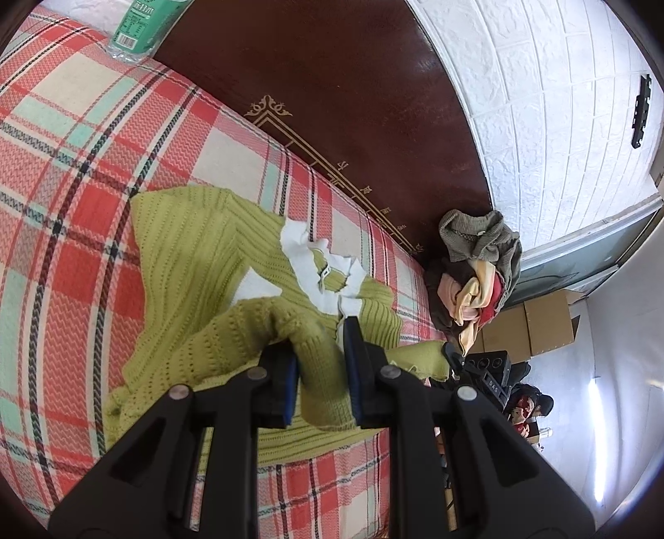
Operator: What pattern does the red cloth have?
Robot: A plaid of crossing stripes.
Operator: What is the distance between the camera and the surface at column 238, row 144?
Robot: 10.1 inches.
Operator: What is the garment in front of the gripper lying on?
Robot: It is lying on a soft-looking cloth that covers a broad surface.
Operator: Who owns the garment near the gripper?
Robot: Can't tell from the photo.
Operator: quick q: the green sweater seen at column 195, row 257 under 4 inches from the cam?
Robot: Nope.
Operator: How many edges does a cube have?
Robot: Twelve edges.
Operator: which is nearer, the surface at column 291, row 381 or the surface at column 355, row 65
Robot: The surface at column 291, row 381.
